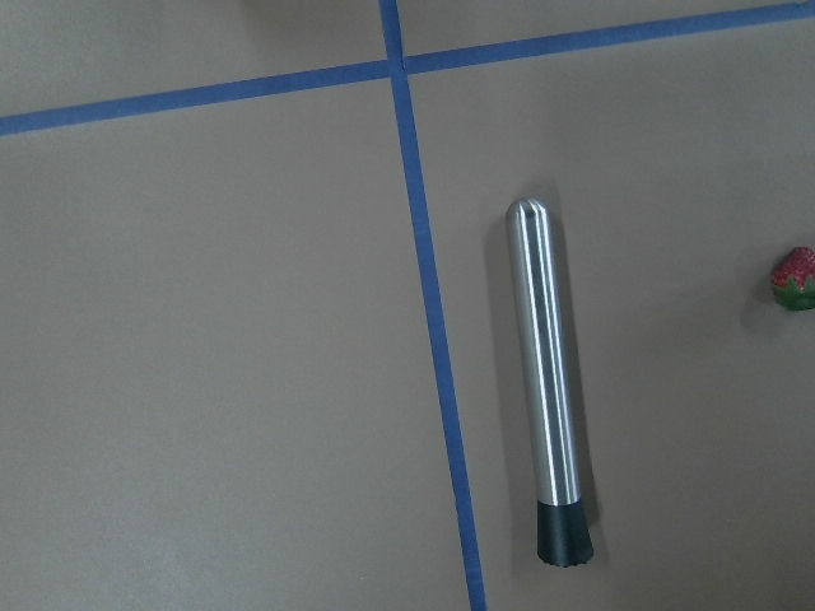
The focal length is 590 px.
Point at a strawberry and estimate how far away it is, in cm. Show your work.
Pixel: (793, 274)
Edge pixels: (793, 250), (793, 309)
Span in pixels = 309 - 250 = 59 px
Real span ~ 3.5 cm
Depth = focal length * real span / span in pixels = 590 * 3.5 / 59 = 35.0 cm
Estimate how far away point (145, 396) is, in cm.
34.3
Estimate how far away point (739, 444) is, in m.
0.359
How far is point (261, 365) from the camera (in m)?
0.344
